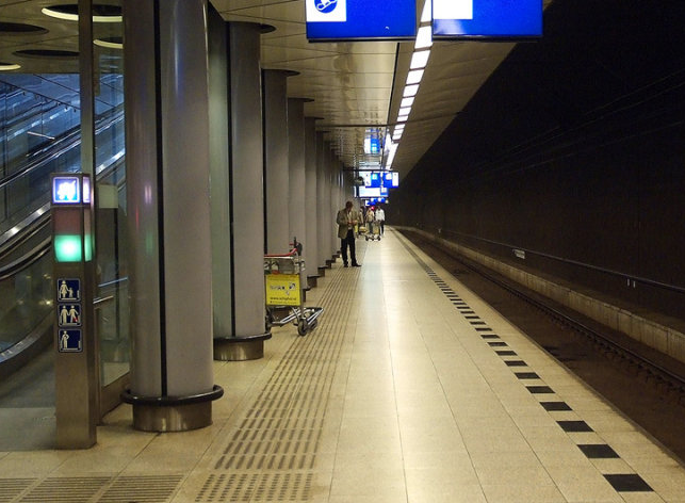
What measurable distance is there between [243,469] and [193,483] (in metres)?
0.36

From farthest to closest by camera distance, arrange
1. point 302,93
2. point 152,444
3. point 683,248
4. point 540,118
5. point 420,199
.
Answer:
1. point 420,199
2. point 540,118
3. point 302,93
4. point 683,248
5. point 152,444

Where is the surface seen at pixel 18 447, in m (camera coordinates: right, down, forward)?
(-2.11, 1.27, 5.93)

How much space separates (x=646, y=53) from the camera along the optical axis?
11.0 m

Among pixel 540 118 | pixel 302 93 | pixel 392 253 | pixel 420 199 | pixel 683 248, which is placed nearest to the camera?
pixel 683 248

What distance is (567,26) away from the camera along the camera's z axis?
13047mm

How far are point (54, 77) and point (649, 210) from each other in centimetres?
828

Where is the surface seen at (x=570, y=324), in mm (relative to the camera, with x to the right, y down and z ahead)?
(3149, 1008, 12333)

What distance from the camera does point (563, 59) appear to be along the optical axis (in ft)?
47.0

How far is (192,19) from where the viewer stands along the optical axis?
6128mm

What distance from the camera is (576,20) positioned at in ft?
41.3

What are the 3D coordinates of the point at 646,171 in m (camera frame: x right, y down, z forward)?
(4.02, -1.07, 11.80)

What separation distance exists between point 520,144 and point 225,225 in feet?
43.8

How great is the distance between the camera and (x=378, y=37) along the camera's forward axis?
256 inches

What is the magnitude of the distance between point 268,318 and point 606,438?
575 centimetres

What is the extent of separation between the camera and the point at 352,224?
22397mm

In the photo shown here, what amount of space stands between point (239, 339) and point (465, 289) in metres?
9.18

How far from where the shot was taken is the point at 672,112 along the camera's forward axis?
10.6m

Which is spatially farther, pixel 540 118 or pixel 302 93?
pixel 540 118

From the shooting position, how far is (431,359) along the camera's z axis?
29.3 feet

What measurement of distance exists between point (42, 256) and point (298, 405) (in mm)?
2925

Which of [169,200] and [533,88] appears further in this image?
[533,88]

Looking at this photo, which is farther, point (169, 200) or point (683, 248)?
point (683, 248)
